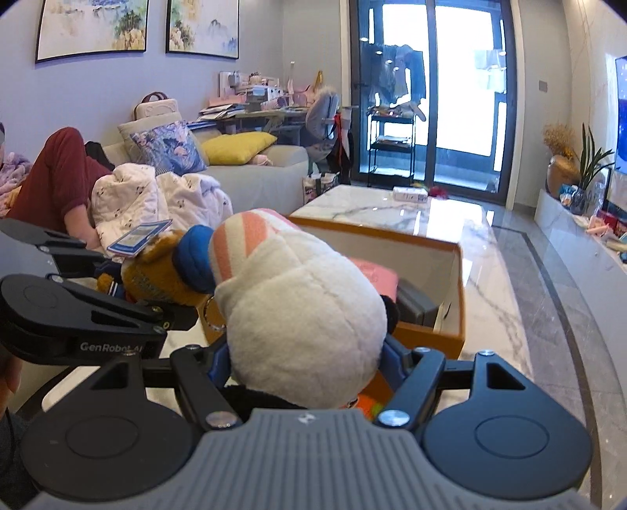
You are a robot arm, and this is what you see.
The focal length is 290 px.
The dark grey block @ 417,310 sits 31.6 cm from the camera.
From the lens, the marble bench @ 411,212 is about 86.8 cm away.
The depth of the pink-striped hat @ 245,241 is 11.9 cm.
